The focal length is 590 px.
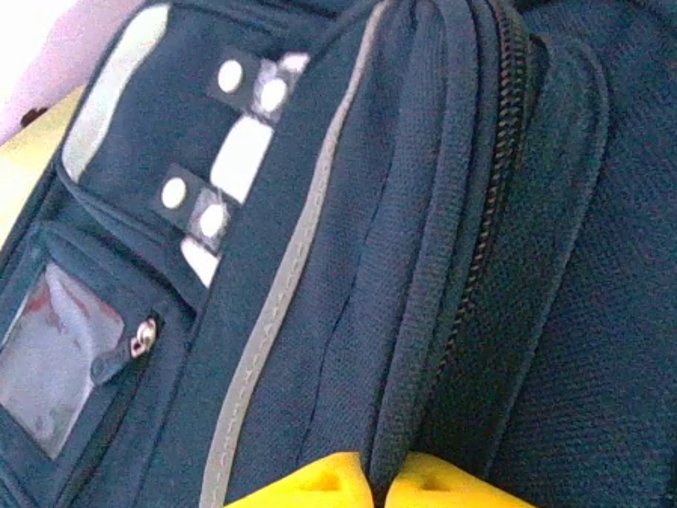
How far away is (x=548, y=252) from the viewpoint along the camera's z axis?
9.8cm

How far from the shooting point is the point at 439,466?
82 mm

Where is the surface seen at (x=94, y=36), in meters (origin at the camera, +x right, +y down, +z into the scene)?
(-0.177, -0.157, 0.440)

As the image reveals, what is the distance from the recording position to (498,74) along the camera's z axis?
0.10 metres

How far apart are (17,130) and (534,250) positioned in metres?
0.47

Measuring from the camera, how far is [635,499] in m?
0.08

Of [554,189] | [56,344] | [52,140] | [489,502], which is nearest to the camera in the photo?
[489,502]

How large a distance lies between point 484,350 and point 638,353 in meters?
0.02

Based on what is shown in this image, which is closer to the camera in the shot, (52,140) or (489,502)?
(489,502)

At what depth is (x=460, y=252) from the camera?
9.4 cm

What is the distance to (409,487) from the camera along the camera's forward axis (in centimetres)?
7.7

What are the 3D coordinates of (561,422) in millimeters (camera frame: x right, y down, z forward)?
(35, 27, 91)

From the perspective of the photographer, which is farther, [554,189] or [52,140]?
[52,140]

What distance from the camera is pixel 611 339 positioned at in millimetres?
91

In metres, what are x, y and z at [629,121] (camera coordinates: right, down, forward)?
(0.052, -0.024, 0.102)

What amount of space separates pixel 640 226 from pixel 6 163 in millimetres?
478

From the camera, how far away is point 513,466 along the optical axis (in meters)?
0.09

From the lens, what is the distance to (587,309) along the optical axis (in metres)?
0.10

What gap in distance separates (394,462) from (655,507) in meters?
0.04

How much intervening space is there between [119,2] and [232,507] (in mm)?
437

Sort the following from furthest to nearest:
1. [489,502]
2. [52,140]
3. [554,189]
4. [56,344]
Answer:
1. [52,140]
2. [56,344]
3. [554,189]
4. [489,502]

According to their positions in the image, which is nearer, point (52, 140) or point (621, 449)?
point (621, 449)
